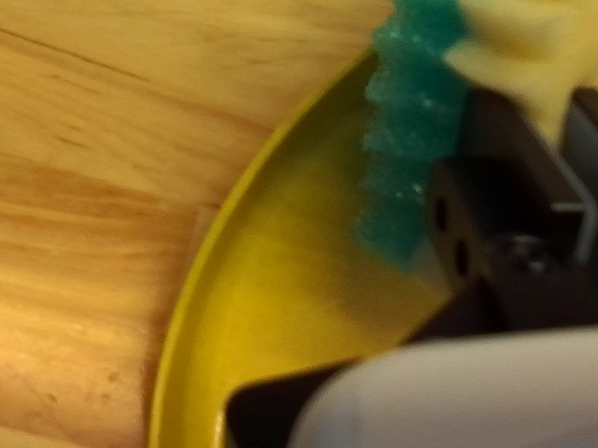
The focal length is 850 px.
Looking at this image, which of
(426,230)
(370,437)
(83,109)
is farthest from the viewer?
(83,109)

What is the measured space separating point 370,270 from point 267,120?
0.048 meters

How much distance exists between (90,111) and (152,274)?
0.046 m

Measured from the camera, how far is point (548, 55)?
146 millimetres

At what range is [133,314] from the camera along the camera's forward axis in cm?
22.3

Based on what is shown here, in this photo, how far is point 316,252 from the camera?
0.742ft

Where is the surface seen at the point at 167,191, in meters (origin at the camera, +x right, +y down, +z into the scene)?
(-0.034, -0.008, 0.220)

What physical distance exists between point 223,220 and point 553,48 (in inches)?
3.33

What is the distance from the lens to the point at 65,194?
0.704 feet

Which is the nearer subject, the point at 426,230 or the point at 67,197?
the point at 426,230

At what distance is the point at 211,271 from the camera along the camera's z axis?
210 millimetres

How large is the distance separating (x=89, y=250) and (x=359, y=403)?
0.154m

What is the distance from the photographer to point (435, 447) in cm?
7.3

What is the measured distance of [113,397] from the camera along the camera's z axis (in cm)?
22.5

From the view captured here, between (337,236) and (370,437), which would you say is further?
(337,236)

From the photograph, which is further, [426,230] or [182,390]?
[182,390]

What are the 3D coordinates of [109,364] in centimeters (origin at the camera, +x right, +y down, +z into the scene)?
(-5.0, 3.7, 22.4)

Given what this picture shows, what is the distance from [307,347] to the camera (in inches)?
9.06

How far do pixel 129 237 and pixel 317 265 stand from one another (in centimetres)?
4.9

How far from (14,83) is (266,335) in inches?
3.63

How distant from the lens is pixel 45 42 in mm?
208

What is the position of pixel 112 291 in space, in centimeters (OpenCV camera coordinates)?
(-4.9, 1.8, 22.1)

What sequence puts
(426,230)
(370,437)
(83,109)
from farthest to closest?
(83,109) → (426,230) → (370,437)
